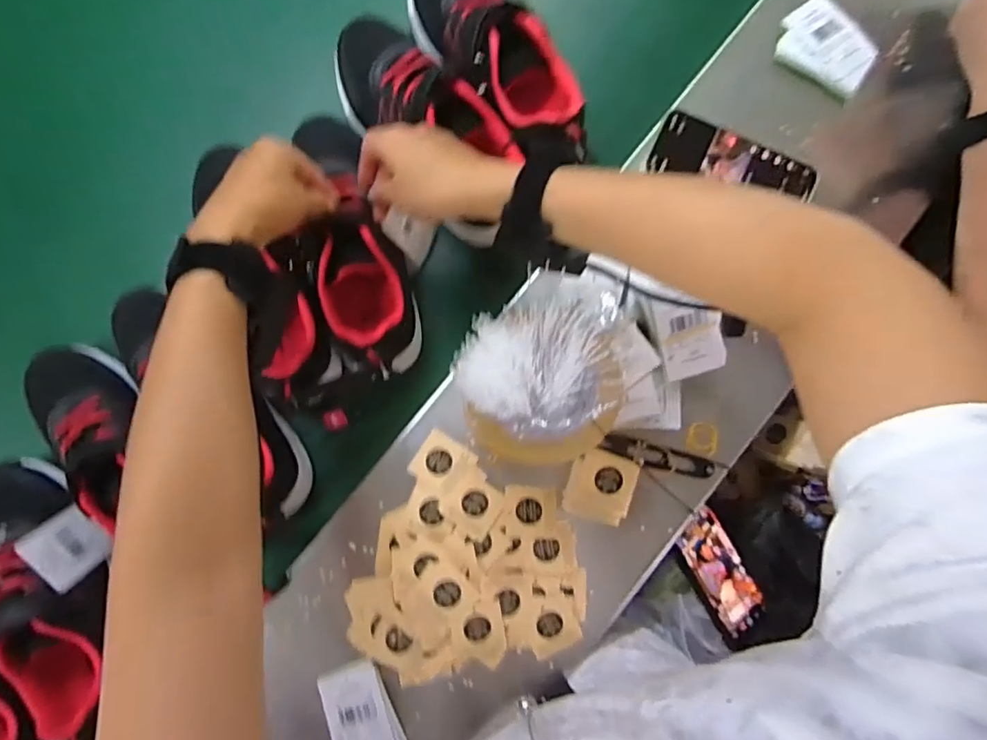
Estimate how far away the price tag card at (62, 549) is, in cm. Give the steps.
Opposite edges: (35, 573), (96, 522)
True size ≈ 6.7 cm
Size in the image = sqrt((96 - 35)^2 + (573 - 522)^2) = 80 px
Focal length ≈ 540 px
Depth = focal length * true size / size in the image = 540 * 6.7 / 80 = 45.2 cm
